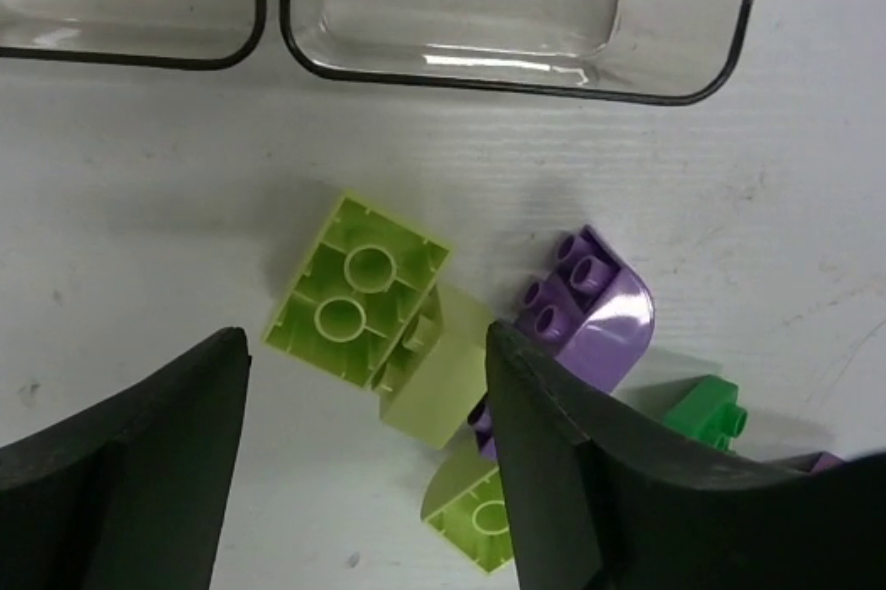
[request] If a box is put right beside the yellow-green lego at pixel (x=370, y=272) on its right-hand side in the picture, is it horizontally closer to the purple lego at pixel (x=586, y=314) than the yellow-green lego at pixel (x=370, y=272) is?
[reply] yes
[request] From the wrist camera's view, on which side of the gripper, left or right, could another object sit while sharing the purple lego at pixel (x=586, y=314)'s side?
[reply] right
